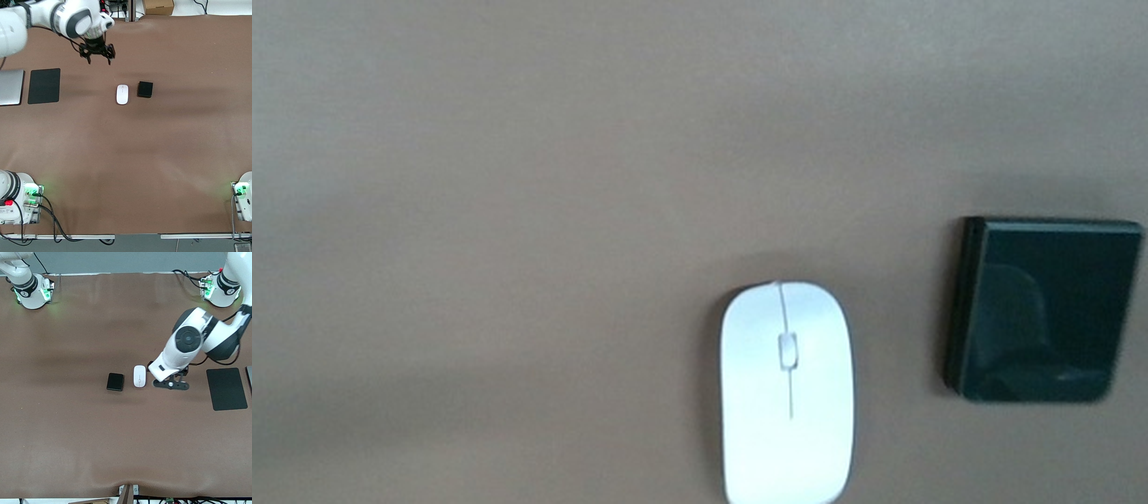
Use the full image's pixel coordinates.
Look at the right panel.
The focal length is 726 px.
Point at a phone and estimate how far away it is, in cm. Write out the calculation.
Position in the image: (1041, 307)
Endpoints: (1033, 402), (1052, 218)
Size in the image = sqrt((1052 - 1033)^2 + (402 - 218)^2) = 185 px
Actual size ≈ 8.4 cm
Distance from the camera = focal length * actual size / size in the image = 726 * 8.4 / 185 = 33.0 cm
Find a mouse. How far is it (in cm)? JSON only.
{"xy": [788, 397], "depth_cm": 31.0}
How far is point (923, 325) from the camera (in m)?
0.330
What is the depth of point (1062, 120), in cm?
30.8
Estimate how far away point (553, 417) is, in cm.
33.5
